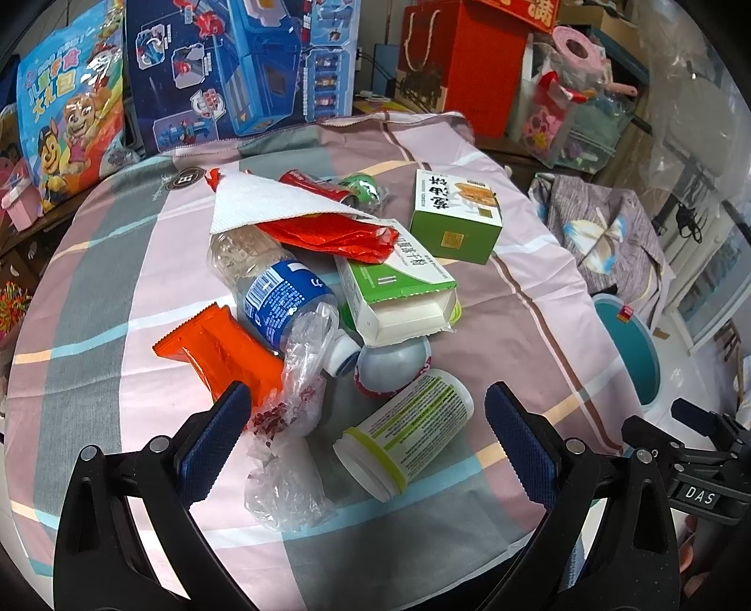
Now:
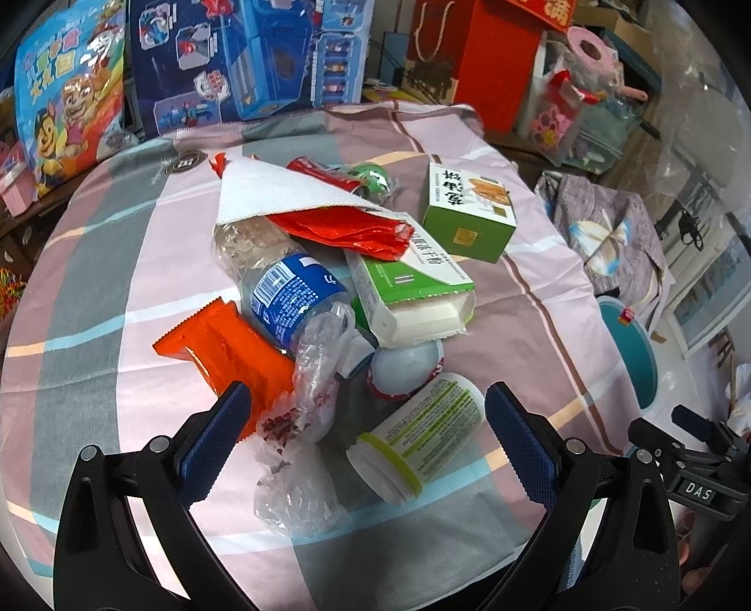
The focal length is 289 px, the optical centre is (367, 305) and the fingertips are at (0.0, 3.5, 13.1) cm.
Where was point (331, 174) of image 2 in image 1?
[321, 185]
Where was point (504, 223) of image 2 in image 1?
[490, 223]
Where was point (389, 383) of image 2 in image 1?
[376, 381]
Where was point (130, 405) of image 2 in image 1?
[131, 407]
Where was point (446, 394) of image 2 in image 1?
[430, 389]
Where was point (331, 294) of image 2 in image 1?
[317, 296]
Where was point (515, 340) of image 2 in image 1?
[506, 339]
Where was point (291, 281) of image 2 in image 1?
[280, 285]
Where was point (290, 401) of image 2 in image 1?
[278, 397]
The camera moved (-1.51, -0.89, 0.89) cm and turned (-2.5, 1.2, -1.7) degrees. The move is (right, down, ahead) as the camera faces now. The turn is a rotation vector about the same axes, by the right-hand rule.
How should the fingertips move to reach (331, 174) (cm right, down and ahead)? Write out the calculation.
Same point in image 1: (321, 185)
Lens distortion: small
Without the rotation = (321, 185) rotated by (2.5, -1.2, 1.7) degrees = (318, 168)
Shift in x = 318 - 331 = -13 px
Pixels from centre = 318 - 367 = -49 px
Depth = (focal length × move right - pixels from centre × move ahead) / shift = (289 × (-1.51) - (-49) × 0.89) / (-13) = (-436.39 - (-43.61)) / (-13) = -392.78 / (-13) = 30.2 cm
Right of the camera ≈ -4.0 cm
Down from the camera ≈ -14.7 cm
From the fingertips = (right, down, depth) - fingertips = (-4.0, -14.7, 30.2) - (0.0, 3.5, 13.1) = (-4.0, -18.2, 17.1) cm
Would closing now pinch that exact spot? no
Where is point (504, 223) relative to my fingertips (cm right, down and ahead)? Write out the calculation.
Same point in image 1: (490, 223)
Lens distortion: too large to triangulate
Estimated depth ≈ 26.1 cm
Right of the camera ≈ 13.9 cm
Down from the camera ≈ -8.3 cm
From the fingertips = (right, down, depth) - fingertips = (13.9, -8.3, 26.1) - (0.0, 3.5, 13.1) = (13.9, -11.8, 13.0) cm
Would closing now pinch that exact spot? no
